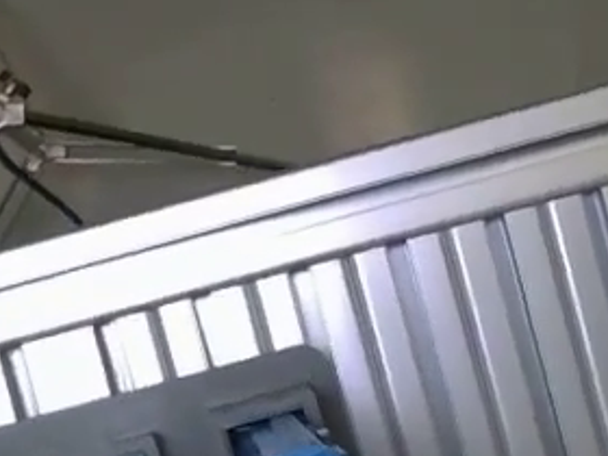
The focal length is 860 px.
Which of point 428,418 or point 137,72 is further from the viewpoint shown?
point 137,72

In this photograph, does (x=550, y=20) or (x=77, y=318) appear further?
(x=550, y=20)

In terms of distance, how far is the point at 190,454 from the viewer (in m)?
0.323

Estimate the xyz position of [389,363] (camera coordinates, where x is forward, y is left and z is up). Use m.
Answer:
(0.345, -0.034, -0.055)

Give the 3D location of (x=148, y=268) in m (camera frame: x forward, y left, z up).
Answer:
(0.342, 0.062, -0.016)

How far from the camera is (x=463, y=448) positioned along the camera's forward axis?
1.119 ft

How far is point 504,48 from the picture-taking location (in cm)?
122.9

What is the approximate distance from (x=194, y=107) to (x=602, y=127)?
85.5 cm

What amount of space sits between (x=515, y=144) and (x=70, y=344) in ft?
0.649

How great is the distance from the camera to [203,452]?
12.72 inches

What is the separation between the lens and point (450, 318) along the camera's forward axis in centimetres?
35.0

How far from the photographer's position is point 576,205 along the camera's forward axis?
0.364 m

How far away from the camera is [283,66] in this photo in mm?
1198

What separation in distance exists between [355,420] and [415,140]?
11.7 cm

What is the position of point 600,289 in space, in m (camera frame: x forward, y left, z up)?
(0.358, -0.119, -0.026)

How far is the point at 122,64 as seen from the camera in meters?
1.178

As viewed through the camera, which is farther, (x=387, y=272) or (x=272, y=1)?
(x=272, y=1)

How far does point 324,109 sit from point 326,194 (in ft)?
2.786

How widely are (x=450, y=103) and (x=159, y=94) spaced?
1.281 feet

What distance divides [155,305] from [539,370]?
157 mm

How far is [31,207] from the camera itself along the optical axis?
1.105 meters
